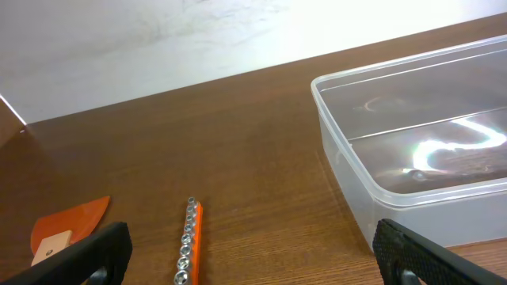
To end up at the container at (397, 197), should the orange socket rail at (190, 242) be nudged left or right?
Right
If the goal is to widen the gap to the orange socket rail at (190, 242), should the gripper travel up or down in the image?
Up
In screen terms, is the container at (397, 197) up or down from the orange socket rail at (190, 242)?
Up
If the robot picked up the orange socket rail at (190, 242) and set it down at the container at (397, 197), would the object move farther from the camera or closer to the camera?
Closer
